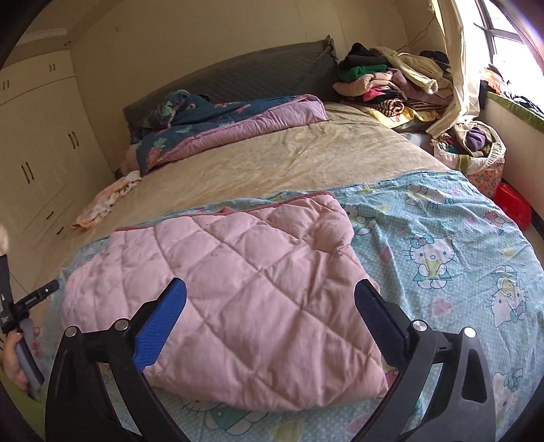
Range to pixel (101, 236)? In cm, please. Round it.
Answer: 64 cm.
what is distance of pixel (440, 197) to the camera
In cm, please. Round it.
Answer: 34 cm.
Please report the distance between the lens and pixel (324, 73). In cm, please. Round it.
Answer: 142 cm.
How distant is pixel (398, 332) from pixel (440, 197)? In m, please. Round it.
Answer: 0.43 m.
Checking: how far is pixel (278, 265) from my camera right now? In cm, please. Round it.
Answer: 22 cm.
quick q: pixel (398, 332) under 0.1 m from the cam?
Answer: Yes.
